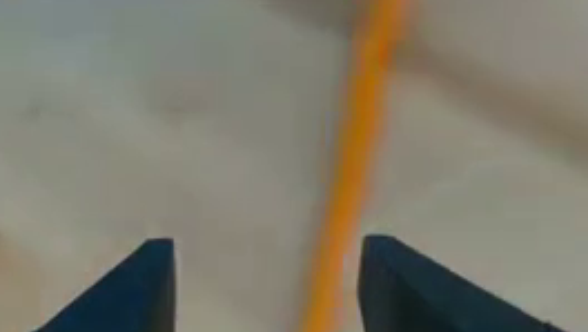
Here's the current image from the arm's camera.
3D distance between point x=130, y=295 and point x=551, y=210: 119 mm.
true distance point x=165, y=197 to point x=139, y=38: 40 mm.
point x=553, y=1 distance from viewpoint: 165 mm.
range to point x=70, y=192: 187 mm.
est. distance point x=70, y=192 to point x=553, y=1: 125 mm.
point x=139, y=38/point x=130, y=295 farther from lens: Point x=139, y=38.
